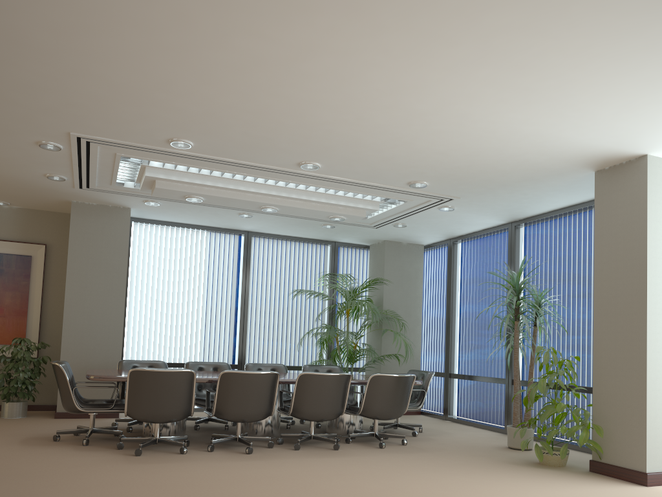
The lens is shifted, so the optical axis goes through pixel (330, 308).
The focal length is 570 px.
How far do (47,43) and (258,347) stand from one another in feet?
21.6

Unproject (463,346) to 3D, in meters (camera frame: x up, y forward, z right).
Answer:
(-0.61, 9.29, 2.16)

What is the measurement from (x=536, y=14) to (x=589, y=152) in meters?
2.47

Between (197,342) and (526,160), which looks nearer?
(526,160)

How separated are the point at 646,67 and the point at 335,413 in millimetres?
4275

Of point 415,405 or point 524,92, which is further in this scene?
point 415,405

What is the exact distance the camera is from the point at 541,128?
15.8 ft

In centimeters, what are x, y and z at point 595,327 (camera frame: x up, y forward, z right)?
(-18, 574, 266)

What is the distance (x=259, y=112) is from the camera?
473 cm

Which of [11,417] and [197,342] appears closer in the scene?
[11,417]

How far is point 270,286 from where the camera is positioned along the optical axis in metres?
9.97

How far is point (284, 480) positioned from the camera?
188 inches

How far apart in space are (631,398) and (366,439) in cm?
306

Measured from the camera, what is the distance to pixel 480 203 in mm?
7304

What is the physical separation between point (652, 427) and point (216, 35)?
4857 millimetres

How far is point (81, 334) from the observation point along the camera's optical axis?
26.3 feet

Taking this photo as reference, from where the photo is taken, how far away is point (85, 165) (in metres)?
6.34

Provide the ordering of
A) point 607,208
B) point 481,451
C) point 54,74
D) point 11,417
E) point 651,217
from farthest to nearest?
point 11,417, point 481,451, point 607,208, point 651,217, point 54,74

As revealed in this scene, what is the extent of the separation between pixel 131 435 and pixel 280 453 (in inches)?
77.1

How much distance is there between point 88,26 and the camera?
3524mm

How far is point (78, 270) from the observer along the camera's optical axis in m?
8.03

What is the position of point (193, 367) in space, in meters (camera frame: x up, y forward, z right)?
(-0.81, 7.86, -1.89)

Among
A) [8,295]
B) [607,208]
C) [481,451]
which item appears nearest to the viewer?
[607,208]
